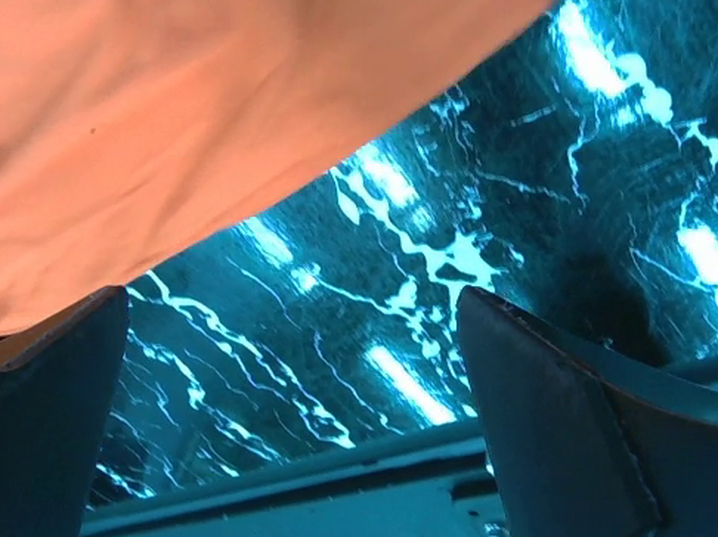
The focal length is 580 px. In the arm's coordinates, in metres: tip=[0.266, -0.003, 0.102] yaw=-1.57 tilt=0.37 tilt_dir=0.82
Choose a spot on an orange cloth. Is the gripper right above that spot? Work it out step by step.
Orange cloth: pixel (86, 62)
Where the gripper would land: (357, 138)
Offset right in the image ≈ -0.109 m
Offset up in the image ≈ 0.022 m
Image right, in the arm's axes = (cos(yaw), sin(yaw)) = (cos(-1.57), sin(-1.57)) = (0.001, -1.000)
Image up, in the arm's axes = (-sin(yaw), cos(yaw)) = (1.000, 0.001)
Move = offset right * image right + offset up * image up = -0.109 * (0.001, -1.000) + 0.022 * (1.000, 0.001) = (0.022, 0.109) m
New position = tip + move = (0.266, -0.003) + (0.022, 0.109) = (0.288, 0.106) m
Distance to move = sqrt(0.022^2 + 0.109^2) = 0.111 m
Lined up (within 0.02 m)? 0.111 >= 0.02, so no
